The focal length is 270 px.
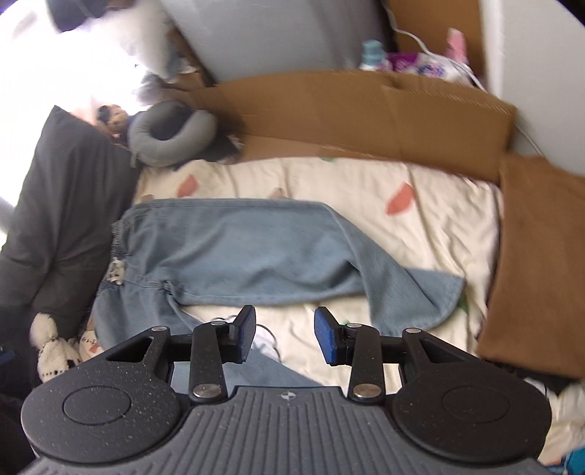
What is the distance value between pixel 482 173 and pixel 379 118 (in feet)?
0.788

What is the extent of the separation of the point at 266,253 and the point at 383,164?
32.3 cm

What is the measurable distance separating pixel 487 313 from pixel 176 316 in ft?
1.960

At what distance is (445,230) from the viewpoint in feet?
1.432

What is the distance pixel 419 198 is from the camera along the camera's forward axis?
0.485 meters

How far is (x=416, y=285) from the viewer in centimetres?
39.7

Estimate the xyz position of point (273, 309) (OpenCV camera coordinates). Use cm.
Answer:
(-2.9, 11.6, 50.8)

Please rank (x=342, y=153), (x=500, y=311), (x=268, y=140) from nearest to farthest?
(x=500, y=311) < (x=342, y=153) < (x=268, y=140)

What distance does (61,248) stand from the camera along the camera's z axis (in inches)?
26.12

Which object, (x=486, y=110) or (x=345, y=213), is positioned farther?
(x=345, y=213)

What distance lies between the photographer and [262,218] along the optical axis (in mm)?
615

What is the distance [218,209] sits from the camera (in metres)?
0.667

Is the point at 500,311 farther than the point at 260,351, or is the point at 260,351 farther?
the point at 260,351

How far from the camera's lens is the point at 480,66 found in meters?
0.440

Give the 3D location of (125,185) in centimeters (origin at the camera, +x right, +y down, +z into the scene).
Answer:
(-53.2, -20.3, 76.5)

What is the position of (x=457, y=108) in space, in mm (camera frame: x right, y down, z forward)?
(274, -226, 339)

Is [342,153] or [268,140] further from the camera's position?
[268,140]

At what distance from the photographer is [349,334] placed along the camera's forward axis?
0.319 ft

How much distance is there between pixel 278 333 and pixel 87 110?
3.052ft

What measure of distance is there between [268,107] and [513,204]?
0.635 meters

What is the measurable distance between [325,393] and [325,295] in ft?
1.351

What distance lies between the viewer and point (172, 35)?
0.568 m

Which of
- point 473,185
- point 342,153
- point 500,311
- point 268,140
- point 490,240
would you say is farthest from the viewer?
point 268,140
